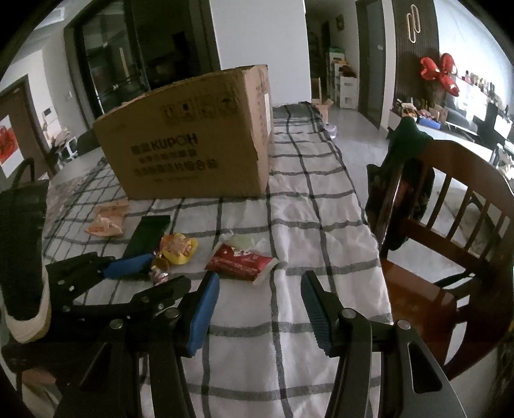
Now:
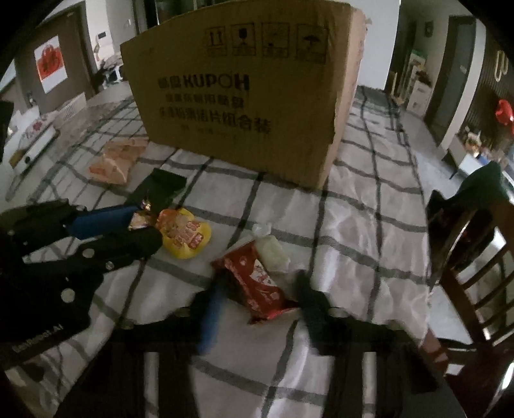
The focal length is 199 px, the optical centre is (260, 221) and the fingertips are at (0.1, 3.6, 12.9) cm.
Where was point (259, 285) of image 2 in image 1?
[242, 257]
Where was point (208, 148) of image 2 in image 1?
[178, 191]
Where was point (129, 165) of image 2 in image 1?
[121, 220]
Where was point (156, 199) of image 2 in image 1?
[152, 235]
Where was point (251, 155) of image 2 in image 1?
[210, 186]
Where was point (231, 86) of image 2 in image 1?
[185, 142]
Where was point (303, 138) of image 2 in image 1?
[240, 164]
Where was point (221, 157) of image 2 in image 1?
[189, 195]
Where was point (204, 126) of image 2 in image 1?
[172, 175]
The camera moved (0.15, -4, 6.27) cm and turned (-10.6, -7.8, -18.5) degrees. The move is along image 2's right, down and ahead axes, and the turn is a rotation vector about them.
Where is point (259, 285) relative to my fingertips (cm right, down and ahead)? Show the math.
Same point in image 1: (242, 257)
Lens distortion: small
Without the rotation = (242, 257) rotated by (10.6, 7.8, 18.5) degrees = (264, 217)
Disparity in y = 217 - 285 = -68 px
Pixels from centre = 217 - 221 = -4 px
Depth = (focal length * move down - pixels from centre * move ahead) / disparity = (199 * (-4) - (-4) * 6.27) / (-68) = (-796 - (-25.08)) / (-68) = -770.92 / (-68) = 11.3 cm
Right of the camera = (x - centre x) * depth / focal length = (259 - 260) * 11.3 / 199 = -0.1 cm
Down from the camera = (y - centre y) * depth / focal length = (285 - 221) * 11.3 / 199 = 3.6 cm
Offset = (right, down, depth) - fingertips = (-0.1, 3.6, 11.3) - (0.1, 3.6, 12.9) = (-0.2, 0.0, -1.6) cm
Between the fingers? yes
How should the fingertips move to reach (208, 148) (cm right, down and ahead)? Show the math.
Same point in image 1: (178, 191)
Lens distortion: too large to triangulate
Depth ≈ 18.7 cm
Right of the camera ≈ -5.2 cm
Down from the camera ≈ -7.4 cm
Offset = (right, down, depth) - fingertips = (-5.2, -7.4, 18.7) - (0.1, 3.6, 12.9) = (-5.3, -11.0, 5.8) cm
Between the fingers? no
